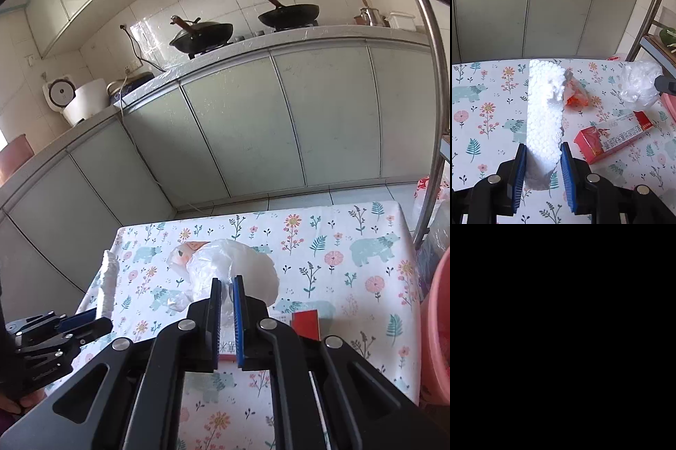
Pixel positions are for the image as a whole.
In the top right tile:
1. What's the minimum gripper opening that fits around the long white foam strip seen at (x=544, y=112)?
0.025 m.
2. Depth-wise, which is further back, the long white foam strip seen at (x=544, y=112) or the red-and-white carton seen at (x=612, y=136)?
The red-and-white carton.
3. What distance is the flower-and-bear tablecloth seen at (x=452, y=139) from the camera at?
0.189 m.
